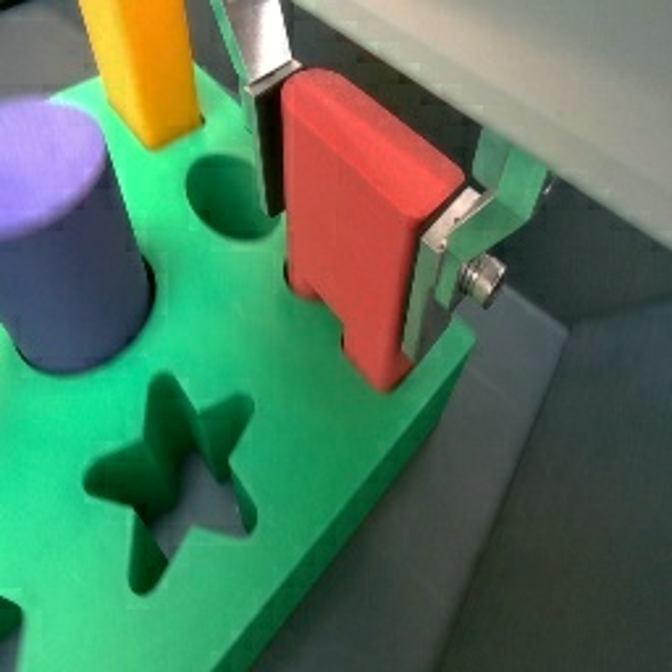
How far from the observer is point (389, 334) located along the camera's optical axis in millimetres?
134

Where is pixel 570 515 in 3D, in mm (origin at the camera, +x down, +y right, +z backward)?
(54, 96, -161)

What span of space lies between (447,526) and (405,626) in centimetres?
3.8

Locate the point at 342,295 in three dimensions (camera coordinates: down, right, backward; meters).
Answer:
(-0.011, 0.005, -0.146)

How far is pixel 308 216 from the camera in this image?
0.465 feet

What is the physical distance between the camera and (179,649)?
11.1 cm

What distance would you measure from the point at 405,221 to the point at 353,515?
0.292 feet

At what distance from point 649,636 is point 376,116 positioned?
0.142m

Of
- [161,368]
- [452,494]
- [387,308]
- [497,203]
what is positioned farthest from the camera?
[452,494]

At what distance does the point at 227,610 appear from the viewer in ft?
0.383

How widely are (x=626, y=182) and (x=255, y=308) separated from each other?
12.9 centimetres

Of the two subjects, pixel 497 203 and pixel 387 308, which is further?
pixel 387 308

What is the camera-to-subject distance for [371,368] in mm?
149

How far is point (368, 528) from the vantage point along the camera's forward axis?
179mm

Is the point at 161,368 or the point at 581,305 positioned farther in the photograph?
the point at 581,305

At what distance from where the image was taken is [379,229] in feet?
0.377

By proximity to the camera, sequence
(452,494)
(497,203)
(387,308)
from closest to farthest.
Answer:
1. (497,203)
2. (387,308)
3. (452,494)

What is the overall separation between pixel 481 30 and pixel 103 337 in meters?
0.135

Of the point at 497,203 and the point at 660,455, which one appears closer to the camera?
the point at 497,203

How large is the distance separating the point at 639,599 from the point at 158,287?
0.189 metres

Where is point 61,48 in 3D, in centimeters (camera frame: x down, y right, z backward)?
(-18.0, -22.2, -33.8)

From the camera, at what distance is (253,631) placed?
12.3cm

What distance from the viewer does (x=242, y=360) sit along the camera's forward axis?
0.155 meters
